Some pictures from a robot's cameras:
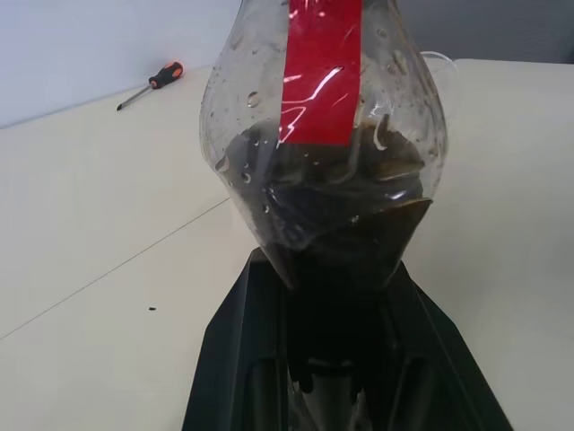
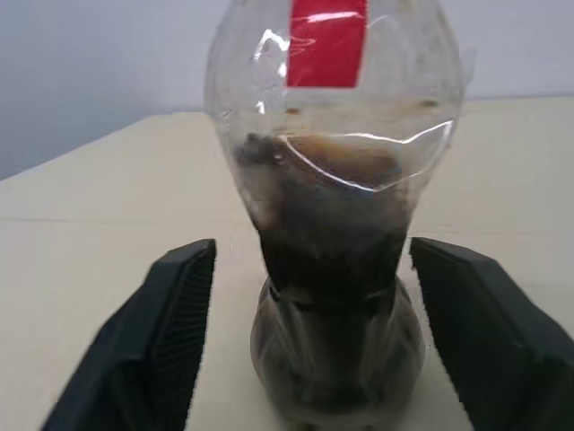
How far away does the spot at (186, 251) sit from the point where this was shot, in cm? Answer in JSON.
{"estimate_cm": 8.8}

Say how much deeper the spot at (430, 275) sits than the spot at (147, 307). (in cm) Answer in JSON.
{"estimate_cm": 2.5}

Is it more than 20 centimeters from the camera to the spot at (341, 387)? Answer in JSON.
{"estimate": false}

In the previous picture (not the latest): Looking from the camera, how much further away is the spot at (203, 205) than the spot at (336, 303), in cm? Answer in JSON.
{"estimate_cm": 19.9}

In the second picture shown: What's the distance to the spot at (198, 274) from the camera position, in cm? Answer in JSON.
{"estimate_cm": 8.3}

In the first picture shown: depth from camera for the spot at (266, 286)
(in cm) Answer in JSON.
{"estimate_cm": 6.9}

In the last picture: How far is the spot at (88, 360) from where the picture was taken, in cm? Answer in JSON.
{"estimate_cm": 6.0}

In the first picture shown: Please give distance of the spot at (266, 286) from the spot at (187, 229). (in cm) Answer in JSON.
{"estimate_cm": 18.3}

